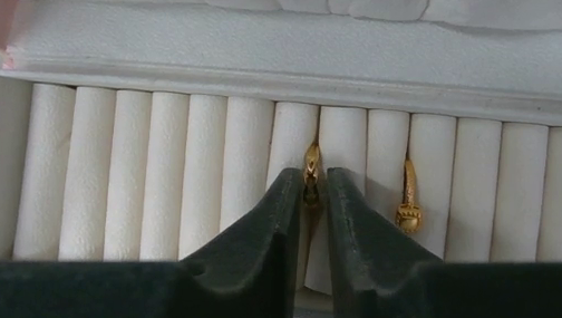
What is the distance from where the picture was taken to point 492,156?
137 mm

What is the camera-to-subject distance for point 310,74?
0.447ft

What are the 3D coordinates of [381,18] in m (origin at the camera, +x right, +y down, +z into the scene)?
(0.028, -0.039, 0.129)

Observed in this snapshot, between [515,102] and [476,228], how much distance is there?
38 millimetres

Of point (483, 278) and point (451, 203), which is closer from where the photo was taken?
point (483, 278)

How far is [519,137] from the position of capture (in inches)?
5.32

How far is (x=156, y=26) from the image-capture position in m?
0.144

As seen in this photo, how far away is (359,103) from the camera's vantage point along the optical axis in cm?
14.1

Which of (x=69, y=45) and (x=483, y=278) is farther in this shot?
(x=69, y=45)

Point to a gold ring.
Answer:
[312,159]

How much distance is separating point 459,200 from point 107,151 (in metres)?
0.112

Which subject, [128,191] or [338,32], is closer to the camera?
[338,32]

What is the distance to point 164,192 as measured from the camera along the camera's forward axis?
0.157m

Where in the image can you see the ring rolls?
(115, 175)

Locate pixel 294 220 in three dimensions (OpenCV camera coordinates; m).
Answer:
(0.004, 0.015, 0.120)

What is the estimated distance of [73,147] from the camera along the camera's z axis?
0.162 meters

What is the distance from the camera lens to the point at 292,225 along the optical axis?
11.4 centimetres

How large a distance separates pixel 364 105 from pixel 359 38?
0.020m

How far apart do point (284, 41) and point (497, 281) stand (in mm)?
113
